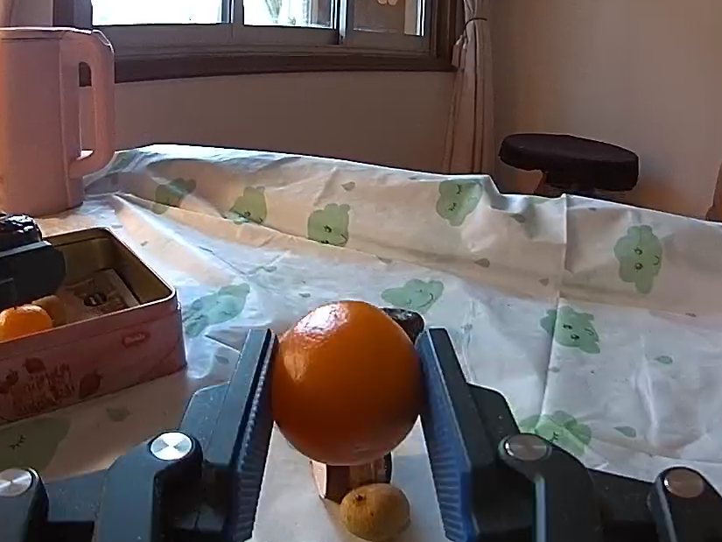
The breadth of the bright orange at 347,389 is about 0.031 meters.
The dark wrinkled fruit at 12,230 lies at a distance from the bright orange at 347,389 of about 0.135 meters.
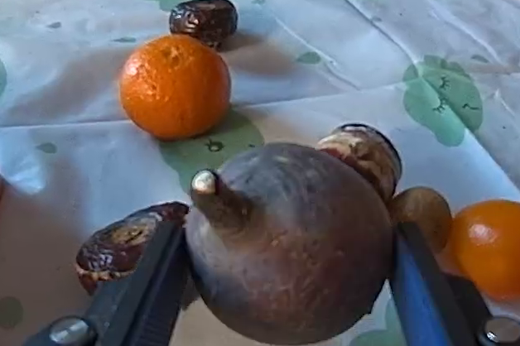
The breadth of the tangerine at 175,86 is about 0.046 meters.
